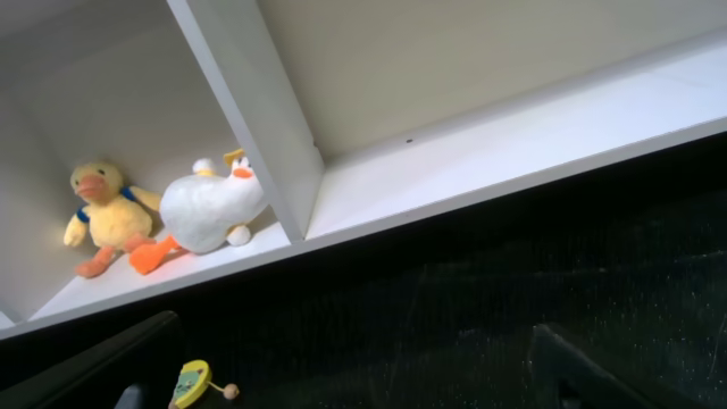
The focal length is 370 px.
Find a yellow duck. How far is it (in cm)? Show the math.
Position in the image: (117, 220)
Edges: (106, 268), (117, 169)
Size in pixels = √((117 - 106)² + (268 - 169)²) = 100 px
True size ≈ 11.7 cm
Distance = focal length × true size / size in pixels = 370 × 11.7 / 100 = 43.3 cm
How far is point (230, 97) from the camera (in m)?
0.27
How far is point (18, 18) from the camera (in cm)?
37.8
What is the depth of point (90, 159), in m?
0.45
